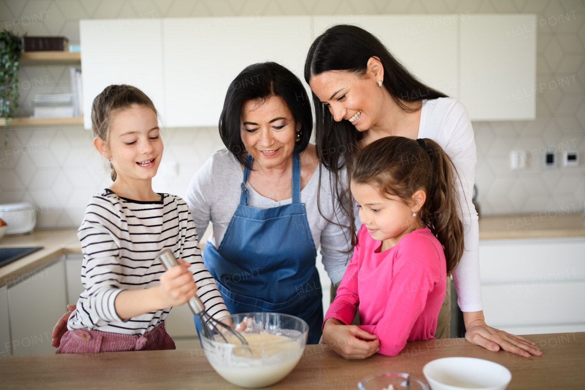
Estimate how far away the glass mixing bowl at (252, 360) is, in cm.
74.5
